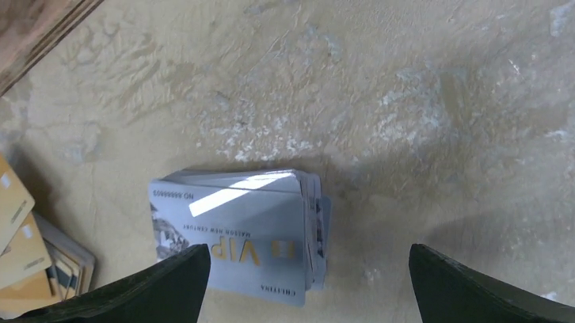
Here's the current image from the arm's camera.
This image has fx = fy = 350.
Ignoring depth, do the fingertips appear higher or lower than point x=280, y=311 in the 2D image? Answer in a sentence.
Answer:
In the 2D image, the fingertips appear higher than point x=280, y=311.
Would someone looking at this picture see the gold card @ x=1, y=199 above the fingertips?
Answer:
Yes.
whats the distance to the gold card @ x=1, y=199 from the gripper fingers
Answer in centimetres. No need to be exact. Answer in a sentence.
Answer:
The distance from the fingertips to the gold card @ x=1, y=199 is 23 cm.
